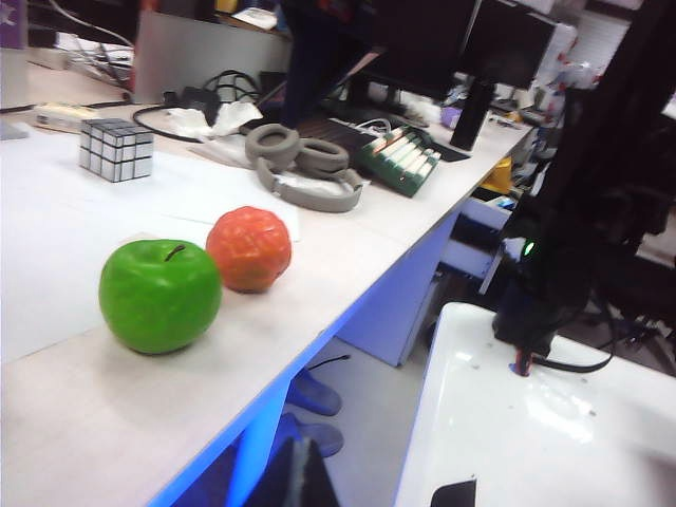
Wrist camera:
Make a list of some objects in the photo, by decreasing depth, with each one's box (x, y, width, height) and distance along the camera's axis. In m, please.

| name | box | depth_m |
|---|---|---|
| black computer monitor | [461, 0, 95, 89] | 1.485 |
| black cylindrical speaker | [450, 77, 45, 74] | 1.434 |
| black computer monitor | [361, 0, 116, 100] | 1.403 |
| blue shoe | [286, 369, 56, 47] | 1.332 |
| black power adapter | [177, 87, 44, 39] | 0.960 |
| green box | [357, 137, 81, 61] | 0.849 |
| crumpled white tissue | [167, 101, 95, 38] | 0.822 |
| gray headphones | [245, 124, 118, 88] | 0.733 |
| white puzzle cube | [79, 118, 74, 65] | 0.554 |
| white paper sheet | [0, 131, 299, 231] | 0.464 |
| green apple | [99, 240, 123, 114] | 0.307 |

